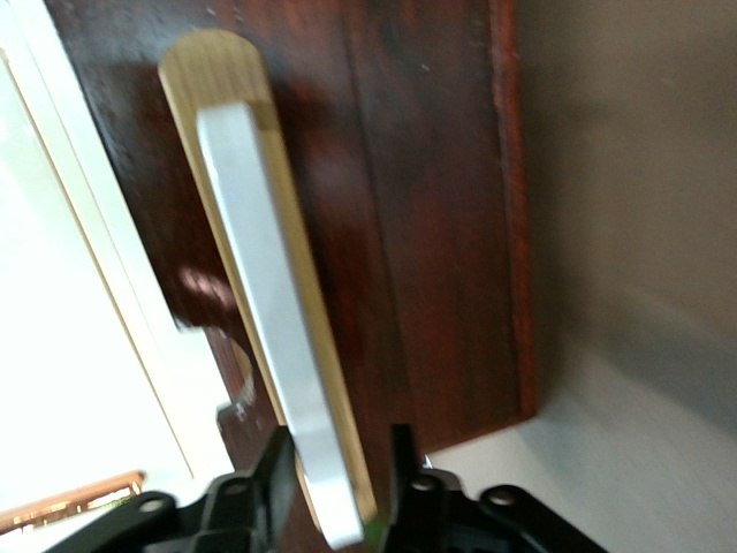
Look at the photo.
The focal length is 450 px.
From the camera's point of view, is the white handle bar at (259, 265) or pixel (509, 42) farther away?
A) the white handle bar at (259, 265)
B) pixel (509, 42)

B)

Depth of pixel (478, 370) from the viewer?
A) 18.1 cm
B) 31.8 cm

B)

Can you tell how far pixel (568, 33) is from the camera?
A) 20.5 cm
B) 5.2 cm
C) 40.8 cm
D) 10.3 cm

A)

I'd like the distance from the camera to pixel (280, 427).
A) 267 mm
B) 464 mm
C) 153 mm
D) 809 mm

C)

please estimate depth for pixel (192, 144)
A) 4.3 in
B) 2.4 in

A)

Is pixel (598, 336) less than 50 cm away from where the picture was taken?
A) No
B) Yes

B)

